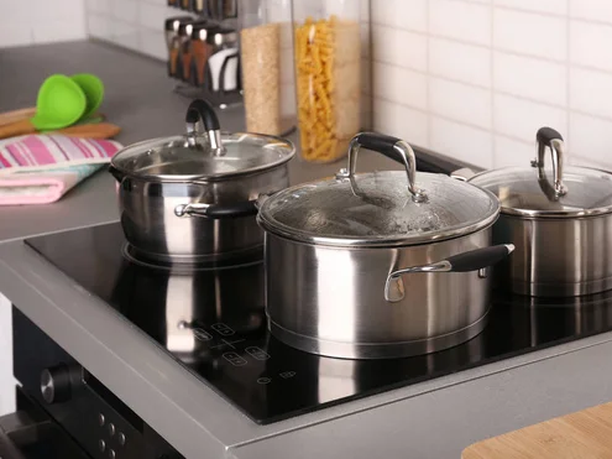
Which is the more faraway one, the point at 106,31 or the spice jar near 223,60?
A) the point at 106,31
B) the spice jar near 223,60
A
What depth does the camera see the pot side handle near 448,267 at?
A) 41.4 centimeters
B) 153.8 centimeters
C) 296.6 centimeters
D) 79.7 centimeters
B
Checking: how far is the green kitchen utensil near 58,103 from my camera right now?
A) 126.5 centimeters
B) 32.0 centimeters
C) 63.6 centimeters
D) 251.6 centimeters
D
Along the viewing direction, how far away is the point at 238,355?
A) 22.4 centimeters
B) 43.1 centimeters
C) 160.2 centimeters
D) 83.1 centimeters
C
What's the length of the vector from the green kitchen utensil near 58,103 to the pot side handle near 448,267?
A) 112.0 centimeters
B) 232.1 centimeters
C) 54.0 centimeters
A
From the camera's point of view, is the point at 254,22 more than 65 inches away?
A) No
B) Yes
B
